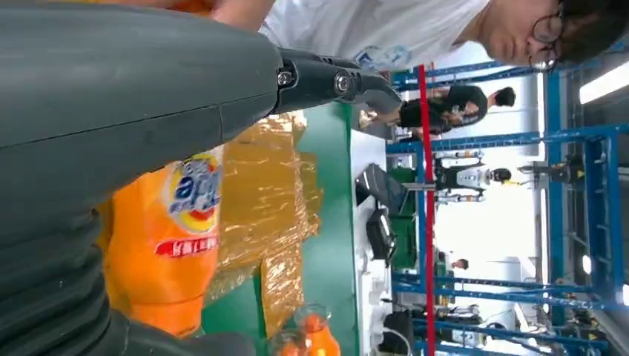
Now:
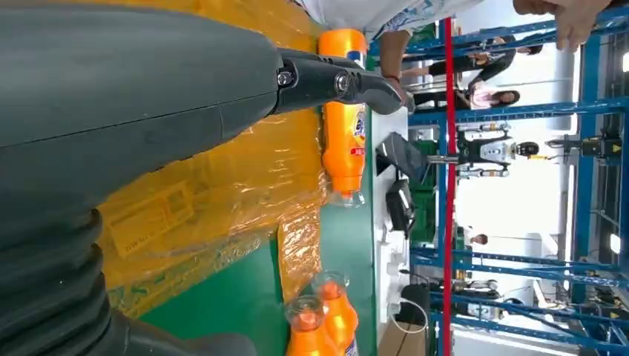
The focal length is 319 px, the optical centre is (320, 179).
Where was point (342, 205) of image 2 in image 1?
[322, 238]
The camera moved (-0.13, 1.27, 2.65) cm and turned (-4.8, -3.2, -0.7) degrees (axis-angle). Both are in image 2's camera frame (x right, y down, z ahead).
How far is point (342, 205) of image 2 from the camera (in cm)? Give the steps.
Same point in image 1: (322, 238)
Lens distortion: small
Without the rotation = (322, 238) rotated by (4.8, 3.2, 0.7) degrees = (339, 211)
Parallax in y = 211 − 205 = 6 px, too small to triangulate
Depth by eye ≈ 63.8 cm
